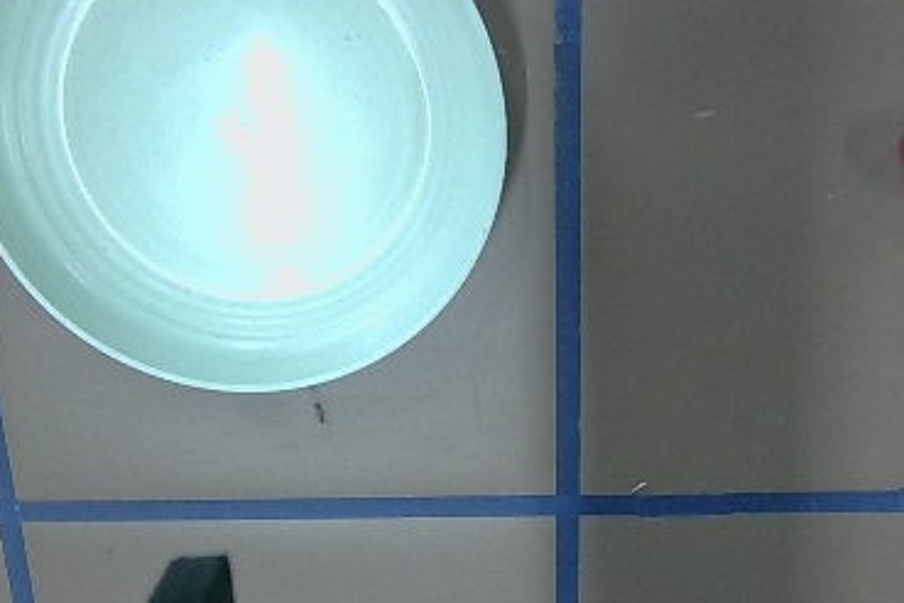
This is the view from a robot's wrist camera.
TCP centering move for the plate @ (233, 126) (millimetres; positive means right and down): -114, -45
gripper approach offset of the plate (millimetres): 277
